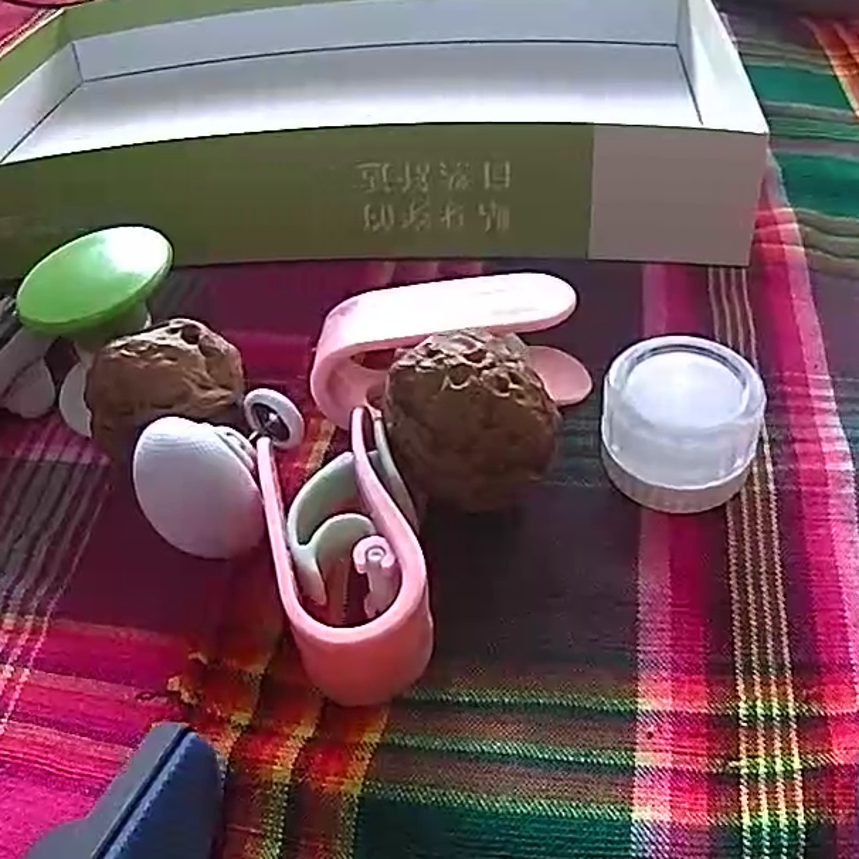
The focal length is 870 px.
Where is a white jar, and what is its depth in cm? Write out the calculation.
Position in the image: (683, 424)
Edges: (684, 336), (684, 513)
Span in the image = 513 - 336 = 177 px
Actual span ~ 3.1 cm
Distance = focal length * actual span / span in the image = 870 * 3.1 / 177 = 15.2 cm
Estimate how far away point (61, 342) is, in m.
0.168
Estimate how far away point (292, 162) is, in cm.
17.5
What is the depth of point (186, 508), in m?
0.133
